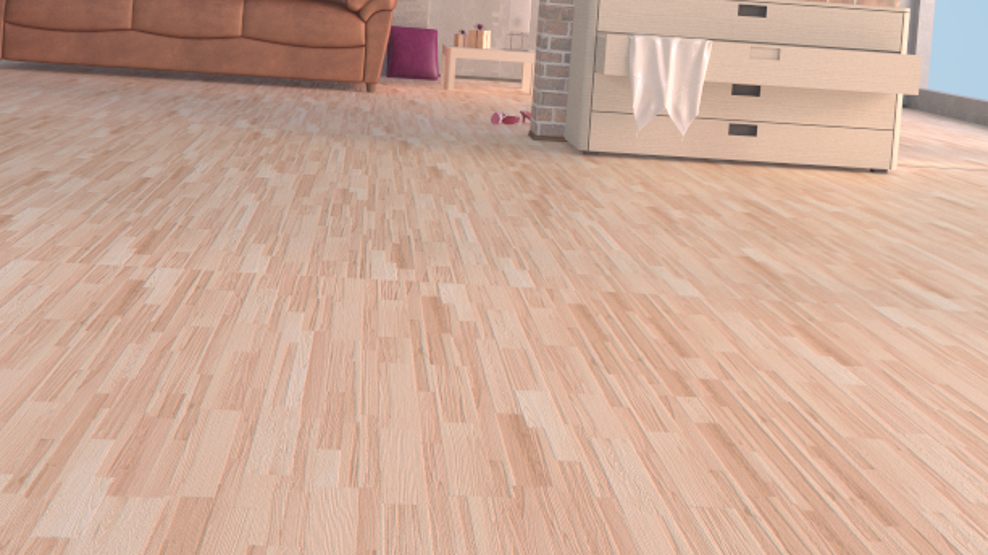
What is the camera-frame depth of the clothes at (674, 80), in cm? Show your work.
Edges: (682, 37), (682, 136)
Real size across the view ≈ 34.3 cm
Size in the image = 136 - 37 = 99 px
Focal length ≈ 1430 px
Depth = focal length × real size / size in the image = 1430 × 34.3 / 99 = 495.4 cm
